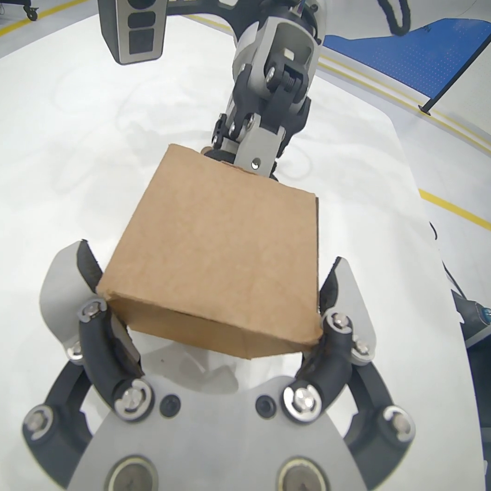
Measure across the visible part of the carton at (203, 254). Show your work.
Actual size ≈ 8.3 cm
Endpoints: (126, 226), (318, 296)
Size in the image = sqrt((318 - 126)^2 + (296 - 226)^2) = 204 px
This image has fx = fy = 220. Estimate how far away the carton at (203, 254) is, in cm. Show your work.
Depth = focal length * actual size / size in the image = 220 * 8.3 / 204 = 9.0 cm
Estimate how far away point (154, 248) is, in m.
0.085
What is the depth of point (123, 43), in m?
0.131
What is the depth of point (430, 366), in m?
0.187
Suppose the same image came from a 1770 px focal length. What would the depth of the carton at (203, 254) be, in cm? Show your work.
Depth = focal length * actual size / size in the image = 1770 * 8.3 / 204 = 72.0 cm
